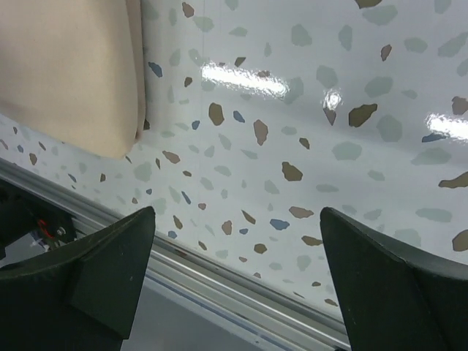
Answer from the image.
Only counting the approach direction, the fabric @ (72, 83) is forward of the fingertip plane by 4.4 in.
